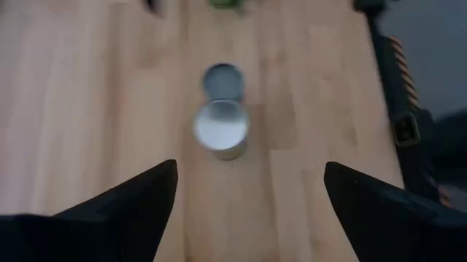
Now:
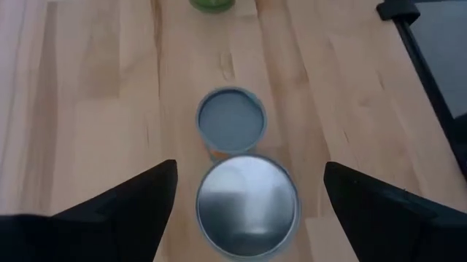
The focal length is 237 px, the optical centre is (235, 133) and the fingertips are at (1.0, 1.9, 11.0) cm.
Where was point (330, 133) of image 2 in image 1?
[296, 98]
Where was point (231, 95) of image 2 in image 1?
[224, 67]
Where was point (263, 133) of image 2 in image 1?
[240, 89]
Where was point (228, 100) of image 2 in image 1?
[222, 71]
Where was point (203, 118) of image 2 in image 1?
[207, 82]
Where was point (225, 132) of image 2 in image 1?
[218, 90]
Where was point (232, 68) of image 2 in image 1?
[232, 49]
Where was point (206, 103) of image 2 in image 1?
[209, 73]
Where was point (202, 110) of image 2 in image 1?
[206, 77]
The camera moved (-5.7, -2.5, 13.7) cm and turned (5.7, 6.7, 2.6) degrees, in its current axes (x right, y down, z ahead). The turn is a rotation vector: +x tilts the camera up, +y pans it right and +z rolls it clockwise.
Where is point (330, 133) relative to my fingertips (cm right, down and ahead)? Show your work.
In image 1: (296, 98)
Lens distortion: small
With the camera's turn undone = (296, 98) rotated by (-5.7, -6.7, -2.6) degrees = (266, 120)
Parallax in x = 266 - 330 = -64 px
Pixels from centre = 266 - 235 = 31 px
Depth = (focal length * move right - pixels from centre * move ahead) / parallax = (237 * (-5.7) - 31 * 13.7) / (-64) = (-1350.9 - 424.7) / (-64) = -1775.6 / (-64) = 27.7 cm
Right of the camera = (x - centre x) * depth / focal length = (330 - 235) * 27.7 / 237 = 11.1 cm
Down from the camera = (y - centre y) * depth / focal length = (133 - 133) * 27.7 / 237 = 0.0 cm
Offset = (right, down, depth) - fingertips = (11.1, 0.0, 27.7) - (1.0, 1.9, 11.0) = (10.1, -1.9, 16.7) cm
If I closed now, would that point be between the fingertips? no
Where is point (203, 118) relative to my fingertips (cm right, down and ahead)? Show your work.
In image 1: (207, 82)
Lens distortion: small
With the camera's turn undone = (207, 82) rotated by (-5.7, -6.7, -2.6) degrees = (177, 107)
Parallax in x = 177 - 203 = -26 px
Pixels from centre = 177 - 235 = -58 px
Depth = (focal length * move right - pixels from centre * move ahead) / parallax = (237 * (-5.7) - (-58) * 13.7) / (-26) = (-1350.9 - (-794.6)) / (-26) = -556.3 / (-26) = 21.4 cm
Right of the camera = (x - centre x) * depth / focal length = (203 - 235) * 21.4 / 237 = -2.9 cm
Down from the camera = (y - centre y) * depth / focal length = (118 - 133) * 21.4 / 237 = -1.4 cm
Offset = (right, down, depth) - fingertips = (-2.9, -1.4, 21.4) - (1.0, 1.9, 11.0) = (-3.9, -3.3, 10.4) cm
If I closed now, would that point be between the fingertips? no
